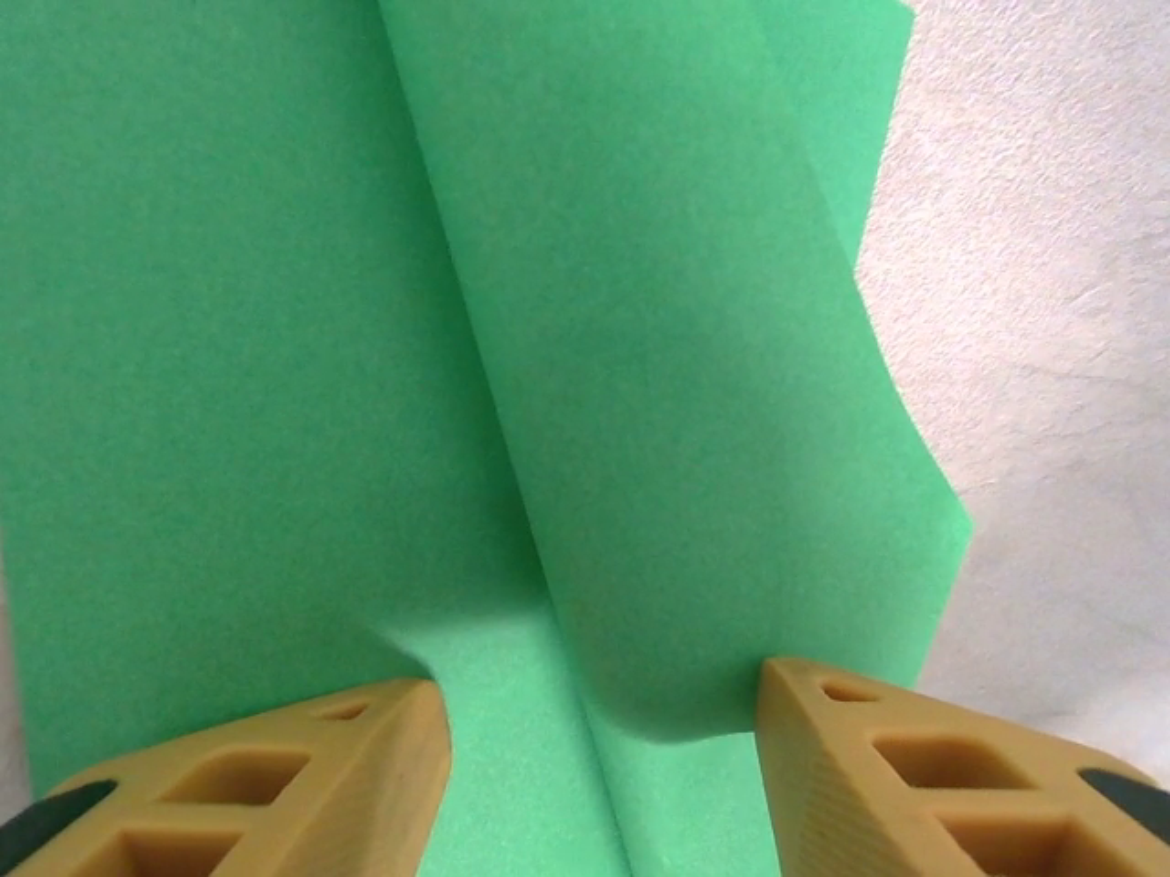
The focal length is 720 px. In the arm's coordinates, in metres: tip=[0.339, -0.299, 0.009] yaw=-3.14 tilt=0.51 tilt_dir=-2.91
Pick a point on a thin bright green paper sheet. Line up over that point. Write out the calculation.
Thin bright green paper sheet: pixel (262, 510)
Where the gripper would land: (583, 693)
Error right in the picture ≈ -0.034 m
Error up in the picture ≈ 0.031 m
Picture right, in the arm's axes = (cos(yaw), sin(yaw)) = (cos(-3.14), sin(-3.14)) = (-1.000, -0.002)
Picture up, in the arm's axes = (-sin(yaw), cos(yaw)) = (0.002, -1.000)
Move = error right × picture right + error up × picture up = -0.034 × (-1.000, -0.002) + 0.031 × (0.002, -1.000) = (0.034, -0.031) m
New position = tip + move = (0.339, -0.299) + (0.034, -0.031) = (0.373, -0.330) m
Distance to move = √(0.034² + (-0.031)²) = 0.046 m
Lined up already (within 0.02 m)? 0.046 ≥ 0.02, so no
